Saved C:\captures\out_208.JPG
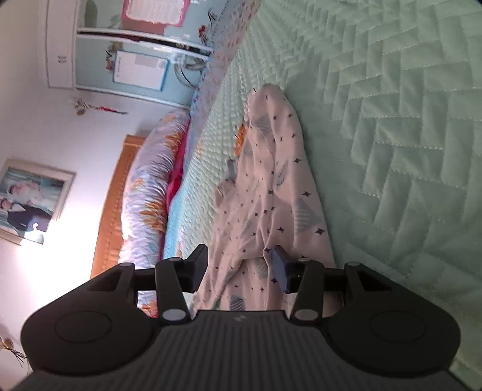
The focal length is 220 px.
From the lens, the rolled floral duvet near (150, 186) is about 118.1 centimeters away.
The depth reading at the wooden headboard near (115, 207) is 145.8 centimeters.
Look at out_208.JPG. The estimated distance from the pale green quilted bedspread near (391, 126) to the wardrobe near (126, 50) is 256.9 centimeters.
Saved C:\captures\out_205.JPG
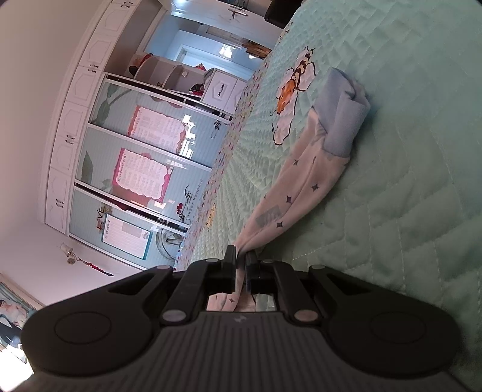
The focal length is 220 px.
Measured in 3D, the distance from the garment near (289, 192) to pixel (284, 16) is 153.4 centimeters.
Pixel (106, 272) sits 210.2 centimeters from the camera.
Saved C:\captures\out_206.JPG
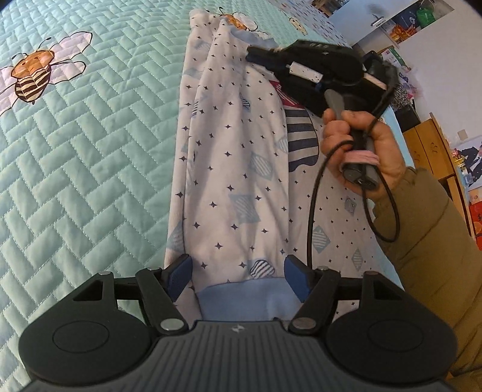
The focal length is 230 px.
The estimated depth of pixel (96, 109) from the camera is 14.9 centimeters.
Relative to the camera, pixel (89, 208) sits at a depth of 13.0 centimeters.
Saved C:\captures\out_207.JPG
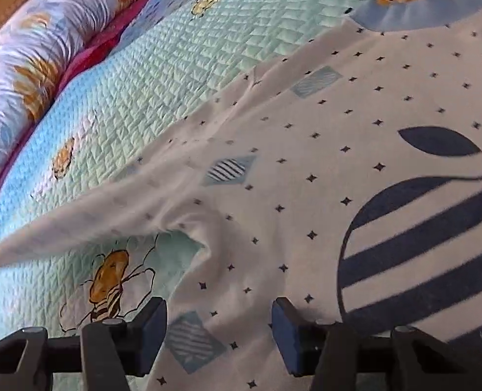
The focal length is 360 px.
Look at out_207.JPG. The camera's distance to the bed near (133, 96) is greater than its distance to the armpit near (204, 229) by 31.5 centimeters.
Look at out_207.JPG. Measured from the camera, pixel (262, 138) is 24.1 centimeters away.
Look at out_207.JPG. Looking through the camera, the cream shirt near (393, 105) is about 18.8 centimeters away.
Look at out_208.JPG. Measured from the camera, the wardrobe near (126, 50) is 174.1 centimeters away.
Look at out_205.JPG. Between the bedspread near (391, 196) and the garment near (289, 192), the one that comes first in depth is the bedspread.
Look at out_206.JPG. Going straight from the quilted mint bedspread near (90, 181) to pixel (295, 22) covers 77.1 centimeters.
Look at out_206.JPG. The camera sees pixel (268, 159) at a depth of 22.7 centimeters.
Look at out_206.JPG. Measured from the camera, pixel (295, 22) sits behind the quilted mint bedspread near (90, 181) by 40.8 centimeters.
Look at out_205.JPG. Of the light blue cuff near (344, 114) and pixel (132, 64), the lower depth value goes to the light blue cuff near (344, 114).
